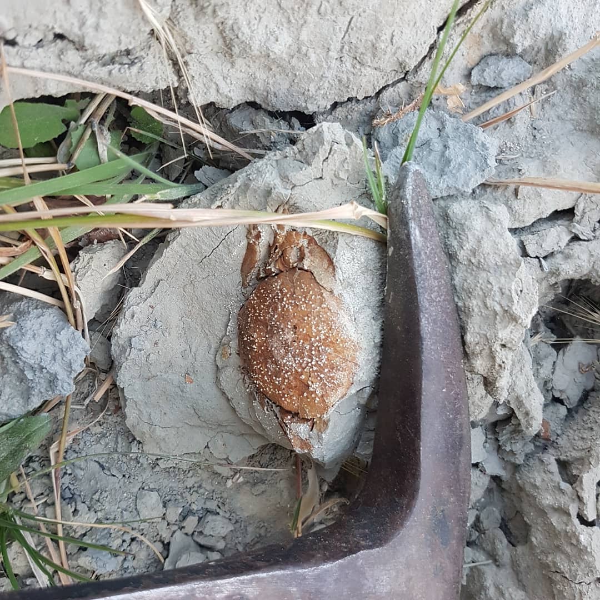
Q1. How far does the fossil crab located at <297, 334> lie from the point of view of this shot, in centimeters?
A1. 21.4 cm

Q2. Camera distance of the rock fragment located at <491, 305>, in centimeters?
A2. 21.5 cm

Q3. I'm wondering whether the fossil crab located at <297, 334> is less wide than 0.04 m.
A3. Yep

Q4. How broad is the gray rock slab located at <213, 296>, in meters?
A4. 0.068 m

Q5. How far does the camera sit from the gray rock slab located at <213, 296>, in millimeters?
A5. 230 mm

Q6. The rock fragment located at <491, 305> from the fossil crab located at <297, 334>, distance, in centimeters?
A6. 4.9 cm

